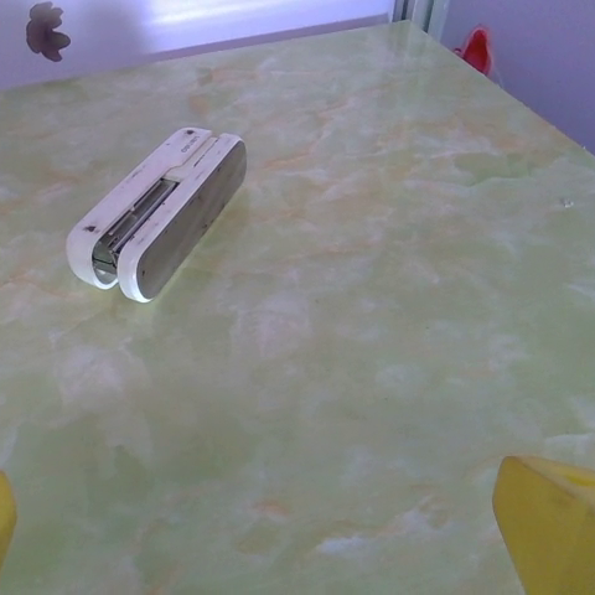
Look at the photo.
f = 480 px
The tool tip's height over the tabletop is 6.4cm.
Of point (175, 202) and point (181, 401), point (175, 202) is higher.
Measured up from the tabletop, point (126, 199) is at 2.7cm.
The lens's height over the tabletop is 15.8cm.
